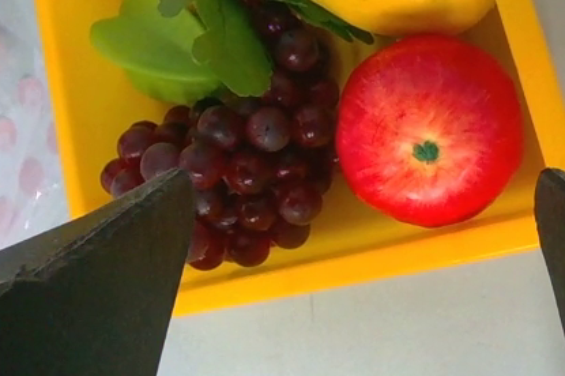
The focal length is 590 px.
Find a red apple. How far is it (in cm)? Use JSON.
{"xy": [429, 128], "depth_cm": 20.5}
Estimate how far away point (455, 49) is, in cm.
21.8
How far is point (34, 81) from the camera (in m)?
0.41
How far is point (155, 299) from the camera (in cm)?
12.2
